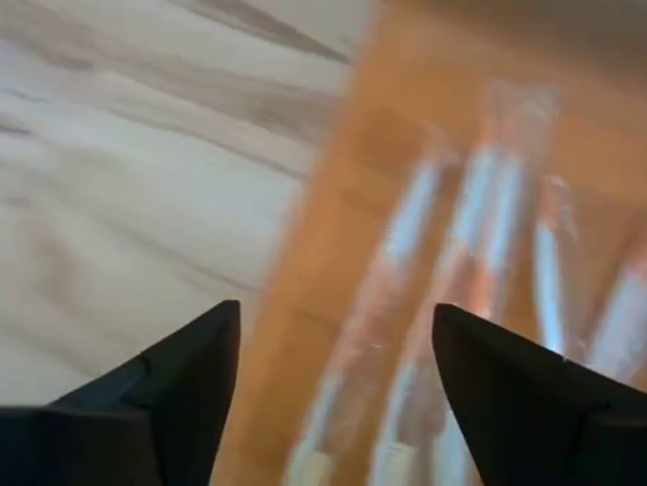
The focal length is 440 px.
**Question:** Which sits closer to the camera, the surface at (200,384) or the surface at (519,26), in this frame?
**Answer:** The surface at (200,384) is in front.

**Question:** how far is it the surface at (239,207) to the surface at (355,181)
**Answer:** My estimate is 6.1cm.

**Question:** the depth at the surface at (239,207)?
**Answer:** Approximately 22.4cm.

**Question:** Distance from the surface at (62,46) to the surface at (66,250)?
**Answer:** They're about 11.7cm apart.

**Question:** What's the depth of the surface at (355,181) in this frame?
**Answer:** 22.3cm, roughly.

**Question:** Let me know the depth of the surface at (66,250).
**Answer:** That's 22.4cm.

